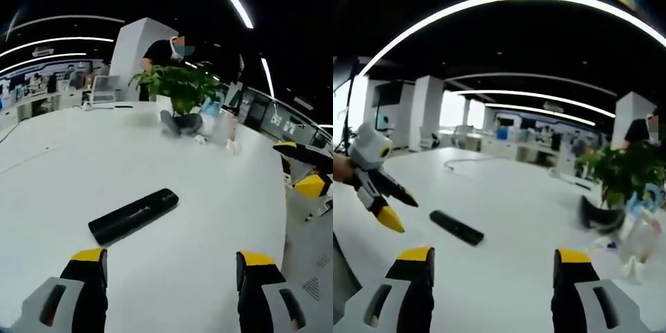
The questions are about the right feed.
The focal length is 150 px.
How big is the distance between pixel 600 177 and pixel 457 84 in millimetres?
4809

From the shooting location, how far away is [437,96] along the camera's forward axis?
134.13 inches

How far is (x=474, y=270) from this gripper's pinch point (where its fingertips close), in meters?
0.157

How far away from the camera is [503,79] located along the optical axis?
3587mm

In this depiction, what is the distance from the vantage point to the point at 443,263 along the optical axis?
8.29 inches

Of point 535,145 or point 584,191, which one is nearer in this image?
point 584,191

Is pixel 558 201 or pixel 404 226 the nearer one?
pixel 404 226

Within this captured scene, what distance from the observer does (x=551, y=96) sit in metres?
3.899

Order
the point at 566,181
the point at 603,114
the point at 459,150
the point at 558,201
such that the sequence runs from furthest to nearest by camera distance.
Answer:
the point at 603,114, the point at 459,150, the point at 566,181, the point at 558,201

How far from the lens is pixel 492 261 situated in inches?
9.50

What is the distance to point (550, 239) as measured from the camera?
1.063 ft

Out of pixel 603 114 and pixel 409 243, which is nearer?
pixel 409 243

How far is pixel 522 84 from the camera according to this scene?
12.484 ft

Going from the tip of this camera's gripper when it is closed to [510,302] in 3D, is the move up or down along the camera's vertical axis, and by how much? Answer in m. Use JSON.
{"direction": "down", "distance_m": 0.145}

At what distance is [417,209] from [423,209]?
1.7cm

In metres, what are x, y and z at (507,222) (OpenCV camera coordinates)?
(0.023, 0.151, 0.379)

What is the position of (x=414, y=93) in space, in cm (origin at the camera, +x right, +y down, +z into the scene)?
(-225.4, -205.4, 314.5)

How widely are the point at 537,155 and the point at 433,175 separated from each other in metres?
3.503

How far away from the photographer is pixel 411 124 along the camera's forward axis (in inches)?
131.23

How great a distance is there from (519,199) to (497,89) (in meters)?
4.648

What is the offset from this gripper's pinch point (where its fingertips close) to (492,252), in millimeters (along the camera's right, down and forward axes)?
(-19, 110, 143)

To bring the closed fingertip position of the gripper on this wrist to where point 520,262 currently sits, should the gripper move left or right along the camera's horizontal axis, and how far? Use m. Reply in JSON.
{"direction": "right", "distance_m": 0.039}

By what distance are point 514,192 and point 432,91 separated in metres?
3.800

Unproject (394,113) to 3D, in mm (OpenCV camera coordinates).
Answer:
(-2843, -1543, 3092)

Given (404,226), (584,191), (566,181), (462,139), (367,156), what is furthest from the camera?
(462,139)

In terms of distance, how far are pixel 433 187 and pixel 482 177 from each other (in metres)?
0.249

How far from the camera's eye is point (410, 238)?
24.5 cm
